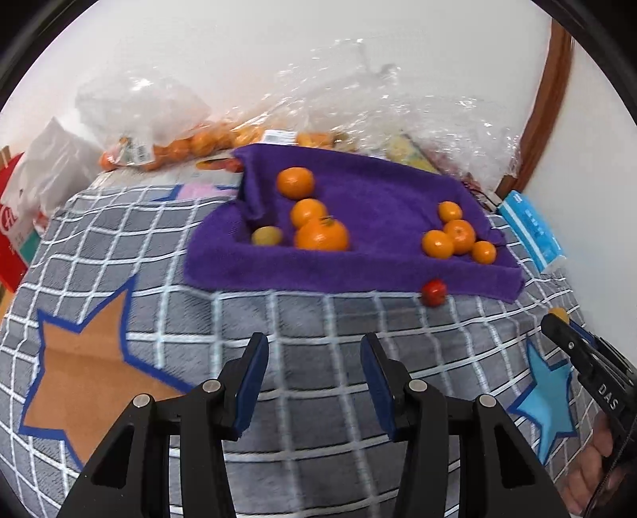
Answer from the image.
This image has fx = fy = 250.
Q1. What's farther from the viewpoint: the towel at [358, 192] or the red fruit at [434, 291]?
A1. The towel

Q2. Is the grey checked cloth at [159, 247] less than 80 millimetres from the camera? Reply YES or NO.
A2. NO

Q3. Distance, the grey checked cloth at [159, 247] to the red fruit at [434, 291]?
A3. 253 millimetres

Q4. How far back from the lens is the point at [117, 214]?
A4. 204 millimetres

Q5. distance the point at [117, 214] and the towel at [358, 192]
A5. 302 millimetres

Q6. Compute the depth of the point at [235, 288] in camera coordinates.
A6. 179 millimetres

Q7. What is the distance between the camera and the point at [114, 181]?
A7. 257 millimetres

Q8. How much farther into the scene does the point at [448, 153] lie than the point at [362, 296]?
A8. 137 millimetres

